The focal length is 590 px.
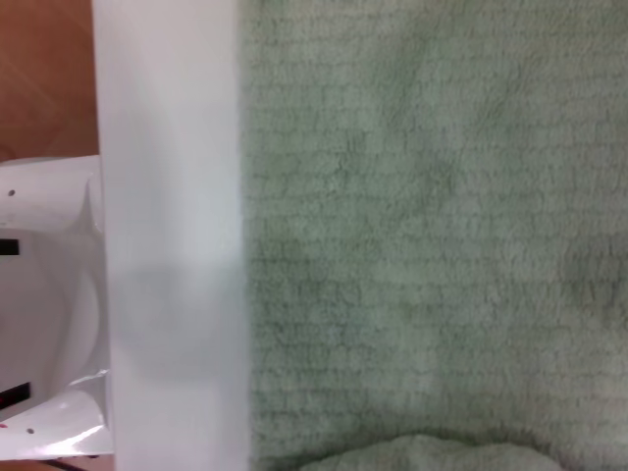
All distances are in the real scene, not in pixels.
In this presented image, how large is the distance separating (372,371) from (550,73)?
0.134m

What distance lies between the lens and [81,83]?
115.6 centimetres

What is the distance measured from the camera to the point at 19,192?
29.29 inches

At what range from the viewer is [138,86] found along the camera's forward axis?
25.0cm

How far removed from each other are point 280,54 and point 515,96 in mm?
93

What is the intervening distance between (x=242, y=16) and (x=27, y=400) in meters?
0.522

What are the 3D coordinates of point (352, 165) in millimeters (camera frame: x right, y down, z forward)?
(13, -28, 235)

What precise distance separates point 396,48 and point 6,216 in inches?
25.82

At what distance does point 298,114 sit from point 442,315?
0.320ft

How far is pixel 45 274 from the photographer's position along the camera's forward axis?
25.17 inches

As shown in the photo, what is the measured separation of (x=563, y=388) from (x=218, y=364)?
0.135 m

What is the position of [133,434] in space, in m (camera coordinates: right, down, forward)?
(-0.078, 0.083, 0.251)

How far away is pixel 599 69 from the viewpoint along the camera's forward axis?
226 millimetres

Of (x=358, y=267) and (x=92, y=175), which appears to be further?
(x=92, y=175)

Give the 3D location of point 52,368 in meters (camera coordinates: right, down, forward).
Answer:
(-0.287, 0.141, 0.643)

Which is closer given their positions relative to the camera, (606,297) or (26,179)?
(606,297)

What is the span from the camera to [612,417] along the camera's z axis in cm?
22.5

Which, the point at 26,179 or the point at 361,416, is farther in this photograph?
the point at 26,179

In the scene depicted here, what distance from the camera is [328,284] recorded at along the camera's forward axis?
236 millimetres

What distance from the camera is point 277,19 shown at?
240 mm

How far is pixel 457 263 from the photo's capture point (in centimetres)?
23.2
